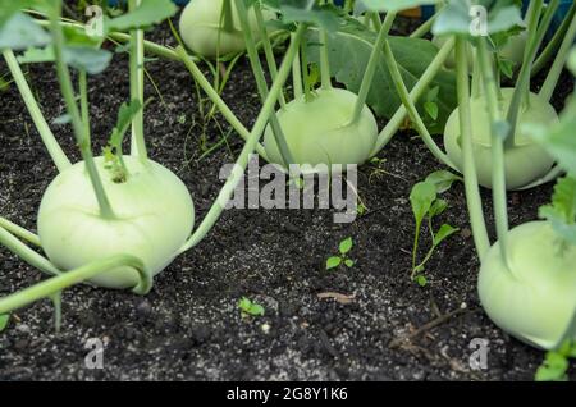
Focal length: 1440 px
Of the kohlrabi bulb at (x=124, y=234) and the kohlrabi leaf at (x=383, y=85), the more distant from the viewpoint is the kohlrabi leaf.
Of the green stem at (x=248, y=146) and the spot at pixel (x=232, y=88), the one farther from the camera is the spot at pixel (x=232, y=88).
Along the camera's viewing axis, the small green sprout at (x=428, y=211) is 101.2 cm out.
